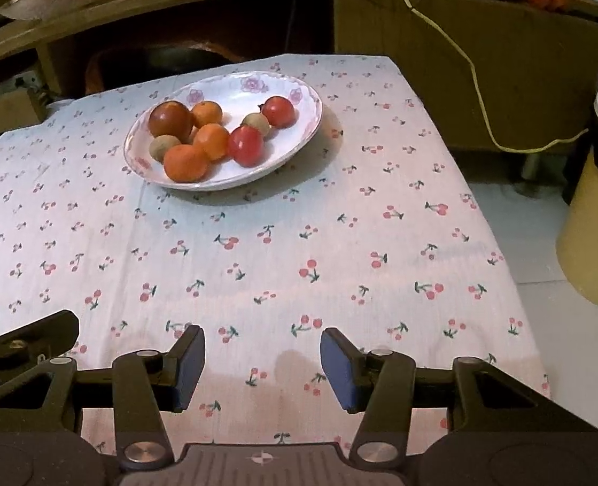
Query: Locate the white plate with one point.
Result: 304,131
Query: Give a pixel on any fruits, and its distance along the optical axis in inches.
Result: 216,133, 12.4 inches
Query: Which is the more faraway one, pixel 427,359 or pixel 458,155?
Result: pixel 458,155
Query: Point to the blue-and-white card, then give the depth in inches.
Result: I don't see a blue-and-white card.
